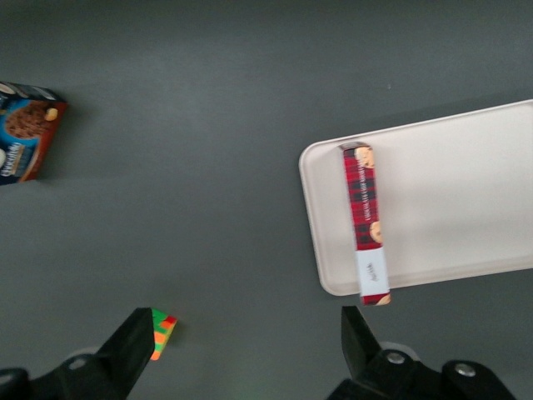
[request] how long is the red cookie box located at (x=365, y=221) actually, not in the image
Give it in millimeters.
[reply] 232 mm
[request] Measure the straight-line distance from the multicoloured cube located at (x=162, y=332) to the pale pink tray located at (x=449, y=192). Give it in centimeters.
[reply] 53.4 cm
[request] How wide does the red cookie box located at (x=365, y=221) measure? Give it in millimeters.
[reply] 34 mm
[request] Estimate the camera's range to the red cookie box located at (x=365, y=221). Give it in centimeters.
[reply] 44.6 cm
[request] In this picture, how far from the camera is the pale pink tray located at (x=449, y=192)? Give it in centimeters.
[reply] 50.7 cm
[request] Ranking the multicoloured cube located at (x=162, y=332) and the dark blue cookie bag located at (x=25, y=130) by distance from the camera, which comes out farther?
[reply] The multicoloured cube
